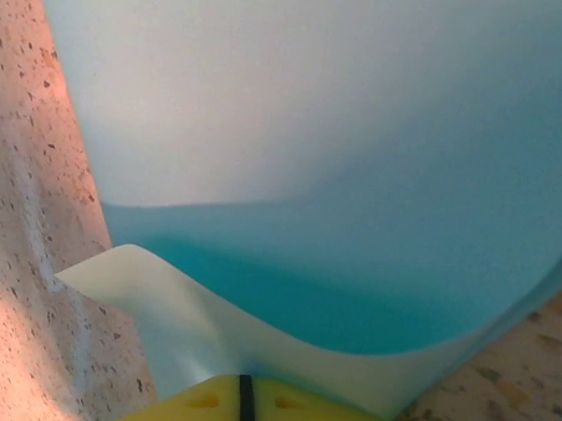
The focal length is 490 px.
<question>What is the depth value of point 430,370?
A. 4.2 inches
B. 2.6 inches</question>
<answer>B. 2.6 inches</answer>
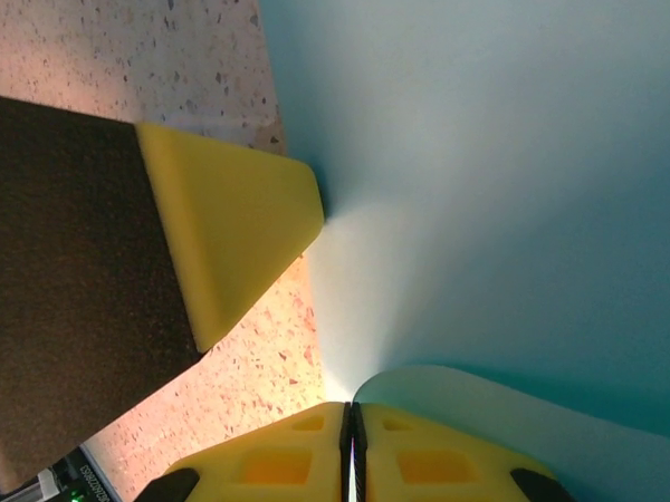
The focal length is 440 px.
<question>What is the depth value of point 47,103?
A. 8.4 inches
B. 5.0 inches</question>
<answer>A. 8.4 inches</answer>
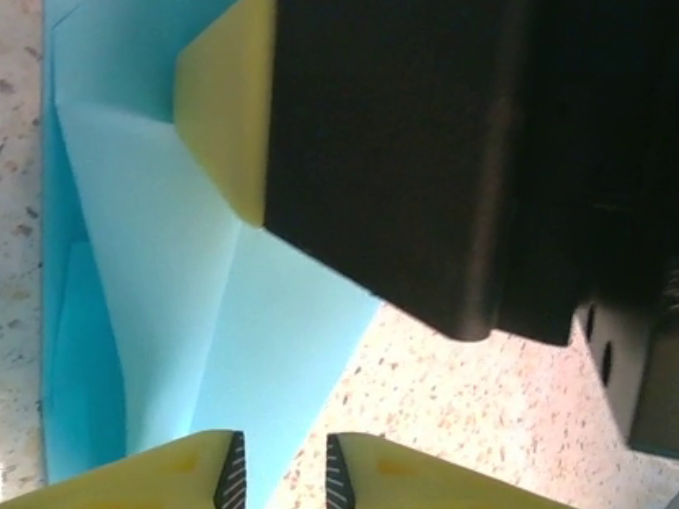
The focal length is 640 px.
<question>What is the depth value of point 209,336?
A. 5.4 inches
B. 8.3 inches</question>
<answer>A. 5.4 inches</answer>
